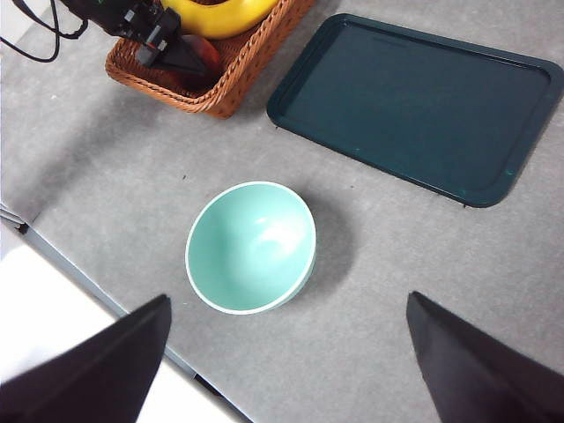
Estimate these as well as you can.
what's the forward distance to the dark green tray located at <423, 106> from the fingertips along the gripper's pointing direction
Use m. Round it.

That'd be 0.31 meters.

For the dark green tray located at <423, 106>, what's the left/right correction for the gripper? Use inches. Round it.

From here, 5 inches to the right.

